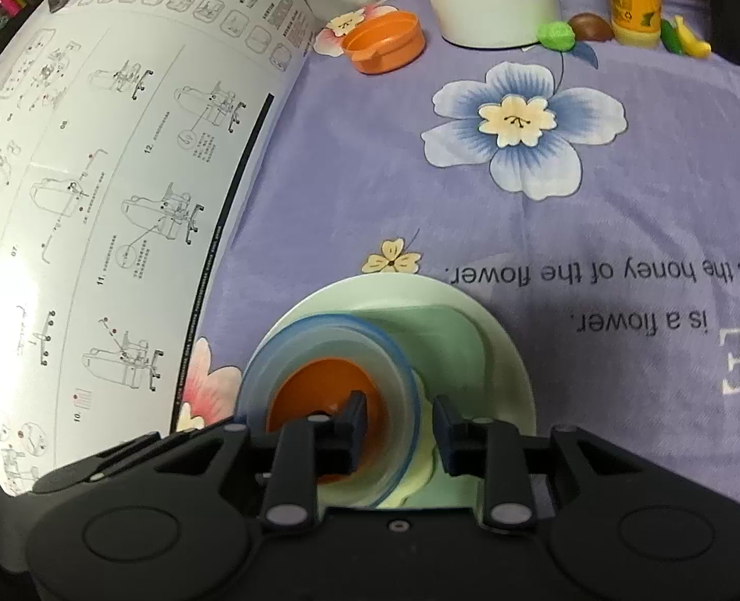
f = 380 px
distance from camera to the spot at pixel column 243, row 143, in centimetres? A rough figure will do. About 40 cm.
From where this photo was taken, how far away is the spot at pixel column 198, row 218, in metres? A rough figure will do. About 0.37 m.
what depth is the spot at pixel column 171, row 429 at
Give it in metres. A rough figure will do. About 0.35 m.
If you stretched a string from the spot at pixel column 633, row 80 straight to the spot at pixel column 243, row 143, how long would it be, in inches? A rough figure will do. About 16 in.
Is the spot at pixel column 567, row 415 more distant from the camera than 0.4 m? No.
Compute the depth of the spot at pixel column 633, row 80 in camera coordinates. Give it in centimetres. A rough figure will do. About 24 cm.
